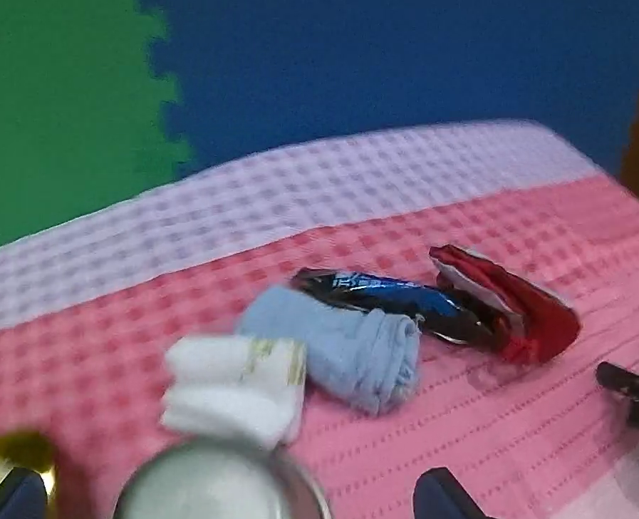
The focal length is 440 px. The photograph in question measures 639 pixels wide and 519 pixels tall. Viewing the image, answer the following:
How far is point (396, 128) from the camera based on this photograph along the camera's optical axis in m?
0.559

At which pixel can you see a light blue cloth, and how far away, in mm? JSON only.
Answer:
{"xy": [347, 353], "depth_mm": 253}

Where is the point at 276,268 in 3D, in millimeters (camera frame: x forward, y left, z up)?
(361, 35, -7)

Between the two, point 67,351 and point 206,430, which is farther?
point 67,351

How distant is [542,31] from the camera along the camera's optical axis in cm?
55.2

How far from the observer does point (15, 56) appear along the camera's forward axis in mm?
311

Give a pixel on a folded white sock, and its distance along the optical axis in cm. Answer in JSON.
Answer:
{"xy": [233, 392], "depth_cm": 22.7}

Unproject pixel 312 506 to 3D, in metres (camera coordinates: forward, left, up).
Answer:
(0.205, 0.000, -0.127)

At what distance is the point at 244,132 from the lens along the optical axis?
18.73 inches

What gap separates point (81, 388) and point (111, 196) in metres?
0.248

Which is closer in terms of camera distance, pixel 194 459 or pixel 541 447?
pixel 194 459

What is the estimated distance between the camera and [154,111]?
41.6 centimetres

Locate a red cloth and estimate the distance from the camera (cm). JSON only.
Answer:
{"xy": [510, 311], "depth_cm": 25.6}

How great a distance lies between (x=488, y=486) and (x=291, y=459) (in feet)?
0.404

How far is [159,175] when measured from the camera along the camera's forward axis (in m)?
0.456

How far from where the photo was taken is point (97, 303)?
0.327 m

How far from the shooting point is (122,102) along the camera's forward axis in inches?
15.52

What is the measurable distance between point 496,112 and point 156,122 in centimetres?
48.2

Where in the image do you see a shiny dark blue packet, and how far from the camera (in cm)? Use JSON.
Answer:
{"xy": [382, 292], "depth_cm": 30.1}

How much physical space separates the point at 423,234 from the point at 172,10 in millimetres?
318

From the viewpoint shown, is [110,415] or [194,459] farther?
[110,415]
